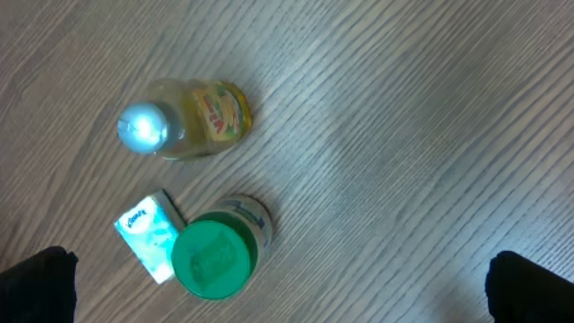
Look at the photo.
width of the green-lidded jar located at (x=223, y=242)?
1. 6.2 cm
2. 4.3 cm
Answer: 1
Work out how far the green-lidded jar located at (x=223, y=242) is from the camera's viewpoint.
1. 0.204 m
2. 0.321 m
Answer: 2
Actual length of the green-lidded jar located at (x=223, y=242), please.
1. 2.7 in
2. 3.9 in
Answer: 2
